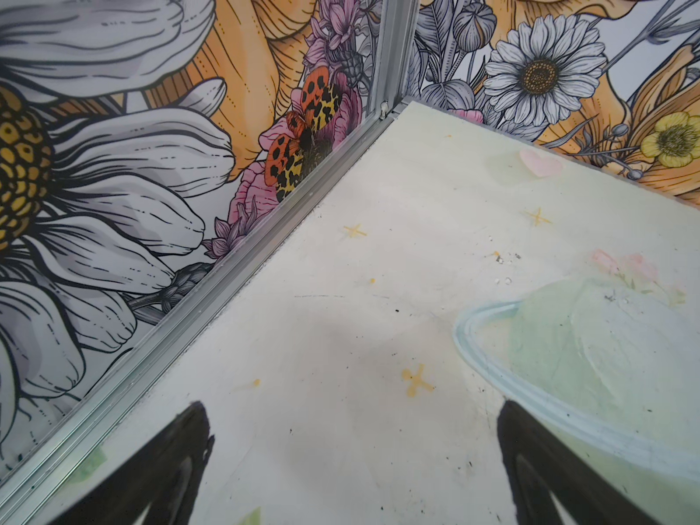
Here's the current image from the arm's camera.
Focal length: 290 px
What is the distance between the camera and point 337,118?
About 382 mm from the camera.

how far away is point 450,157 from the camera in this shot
Close to 351 mm.

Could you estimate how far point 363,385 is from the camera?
The camera is 208 mm from point 363,385.

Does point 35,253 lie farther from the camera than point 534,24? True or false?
False.

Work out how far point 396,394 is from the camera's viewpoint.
It's roughly 205 mm from the lens.

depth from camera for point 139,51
Roughly 162 mm.

